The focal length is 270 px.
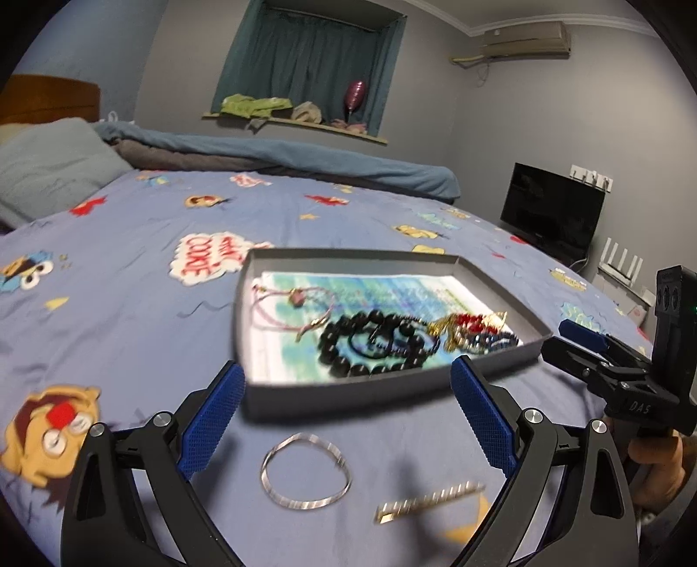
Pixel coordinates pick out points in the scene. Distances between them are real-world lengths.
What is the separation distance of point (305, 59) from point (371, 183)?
2129 mm

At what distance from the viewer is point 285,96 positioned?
2154 millimetres

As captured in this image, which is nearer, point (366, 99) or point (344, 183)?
point (344, 183)

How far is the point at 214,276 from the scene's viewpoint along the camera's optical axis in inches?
10.41

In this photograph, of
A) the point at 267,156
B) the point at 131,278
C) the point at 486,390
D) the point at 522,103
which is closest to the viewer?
the point at 486,390

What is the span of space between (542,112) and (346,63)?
6.676ft

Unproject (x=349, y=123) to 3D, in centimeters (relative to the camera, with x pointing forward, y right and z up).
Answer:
(241.9, 0.7, 172.1)

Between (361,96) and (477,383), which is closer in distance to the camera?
(477,383)

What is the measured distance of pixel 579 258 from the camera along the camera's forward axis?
108.9 cm

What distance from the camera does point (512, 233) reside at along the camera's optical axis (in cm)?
160.8

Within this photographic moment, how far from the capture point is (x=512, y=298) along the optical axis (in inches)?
11.22

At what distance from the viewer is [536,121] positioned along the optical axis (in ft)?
4.457

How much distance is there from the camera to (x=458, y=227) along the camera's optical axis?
0.778 metres

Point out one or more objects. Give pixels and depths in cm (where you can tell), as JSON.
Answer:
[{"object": "pink cord bracelet", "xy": [296, 310]}, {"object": "grey tray", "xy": [348, 395], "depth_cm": 15.1}, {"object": "dark screen", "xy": [551, 205], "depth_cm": 123.6}, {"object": "silver bangle", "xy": [305, 471]}, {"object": "pale beaded strand", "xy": [429, 502]}]

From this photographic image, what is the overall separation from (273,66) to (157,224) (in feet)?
8.865

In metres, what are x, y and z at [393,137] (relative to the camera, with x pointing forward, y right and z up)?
(2.168, 0.410, 1.393)

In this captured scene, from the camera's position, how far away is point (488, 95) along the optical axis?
1731 mm

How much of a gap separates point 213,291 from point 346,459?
0.197 m
